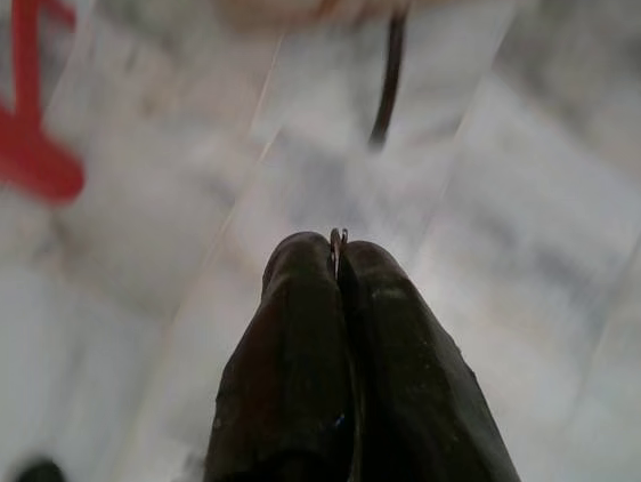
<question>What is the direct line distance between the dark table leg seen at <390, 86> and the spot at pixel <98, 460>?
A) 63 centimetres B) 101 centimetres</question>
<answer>A</answer>
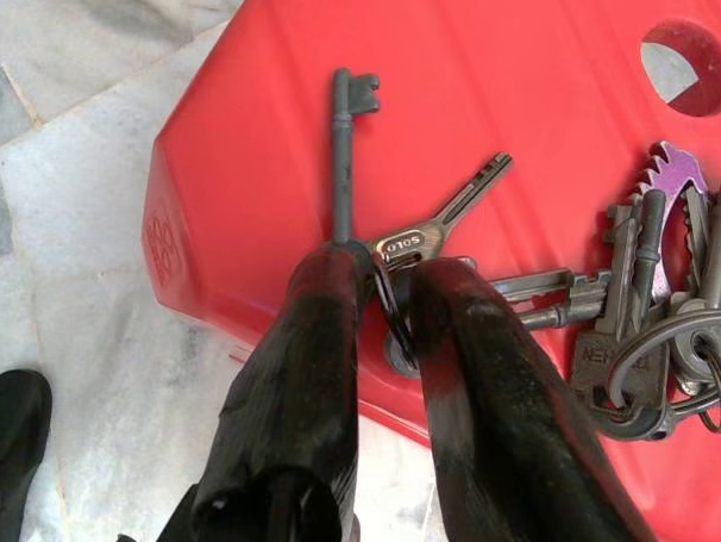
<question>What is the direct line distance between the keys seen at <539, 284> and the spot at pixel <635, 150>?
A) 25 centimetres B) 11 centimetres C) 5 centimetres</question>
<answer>C</answer>
